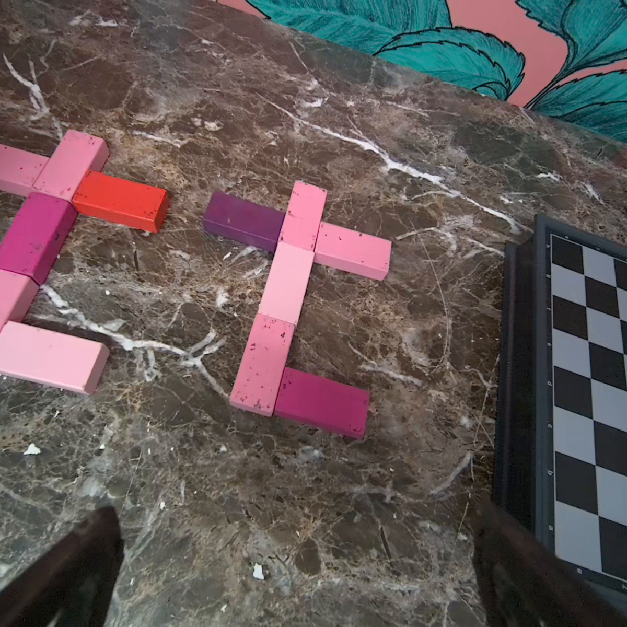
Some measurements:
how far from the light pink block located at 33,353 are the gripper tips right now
0.203 meters
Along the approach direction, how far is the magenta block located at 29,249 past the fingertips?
0.169 meters
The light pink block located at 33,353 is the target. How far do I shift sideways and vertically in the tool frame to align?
Left by 0.162 meters, down by 0.024 meters
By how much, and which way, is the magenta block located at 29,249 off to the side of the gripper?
Left by 0.182 meters
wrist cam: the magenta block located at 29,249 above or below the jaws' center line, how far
Up by 0.023 meters
